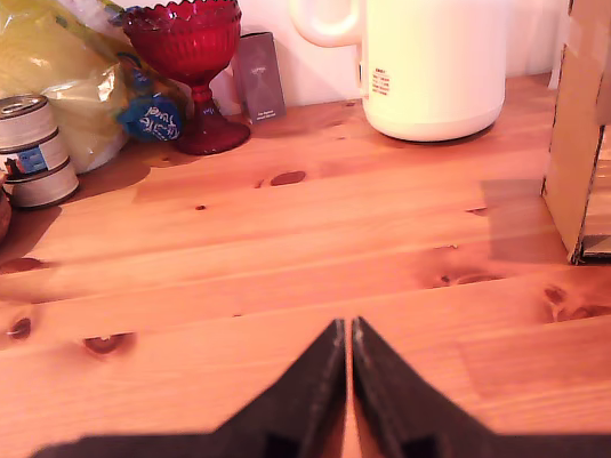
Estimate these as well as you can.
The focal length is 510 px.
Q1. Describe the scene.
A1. A wooden surface with a mostly clear middle has several items along its back edge. On the left are stacked tins, a yellowish plastic bag, a red footed glass bowl and a small dark box, while a white kettle-like container and a piece of cardboard are on the right. Dark gripper fingers show at the bottom.

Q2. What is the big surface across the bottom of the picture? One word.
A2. Table

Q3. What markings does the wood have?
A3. Dark knots and grain lines

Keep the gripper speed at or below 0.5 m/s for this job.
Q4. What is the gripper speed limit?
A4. 0.5 m/s

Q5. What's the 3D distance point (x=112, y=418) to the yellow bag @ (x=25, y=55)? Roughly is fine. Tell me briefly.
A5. About 37cm.

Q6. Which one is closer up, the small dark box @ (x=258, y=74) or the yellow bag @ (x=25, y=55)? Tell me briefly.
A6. the yellow bag

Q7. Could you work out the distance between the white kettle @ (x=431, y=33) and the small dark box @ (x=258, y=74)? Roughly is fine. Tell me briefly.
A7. I get 24cm.

